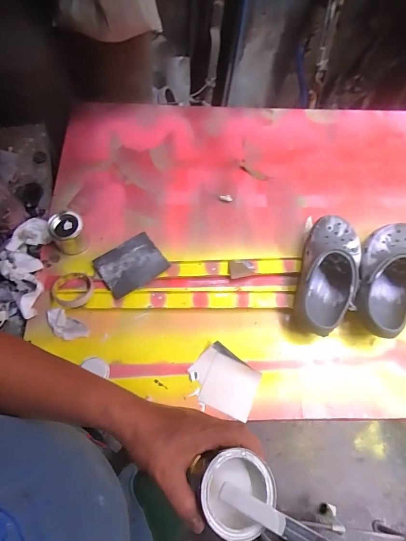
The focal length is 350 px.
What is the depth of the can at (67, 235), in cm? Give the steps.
Edges: (68, 210), (68, 255)
Actual span ≈ 10.1 cm
Apparent span = 255 − 210 = 45 px
Depth = focal length × actual span ÷ apparent span = 350 × 10.1 ÷ 45 = 78.6 cm
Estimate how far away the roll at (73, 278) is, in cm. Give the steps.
Edges: (50, 290), (93, 290)
Actual span ≈ 9.1 cm
Apparent span = 93 − 50 = 43 px
Depth = focal length × actual span ÷ apparent span = 350 × 9.1 ÷ 43 = 74.1 cm
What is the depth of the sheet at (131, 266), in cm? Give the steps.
Edges: (102, 282), (158, 249)
Actual span ≈ 14.8 cm
Apparent span = √((158 − 102)² + (282 − 249)²) = 65 px
Depth = focal length × actual span ÷ apparent span = 350 × 14.8 ÷ 65 = 79.7 cm
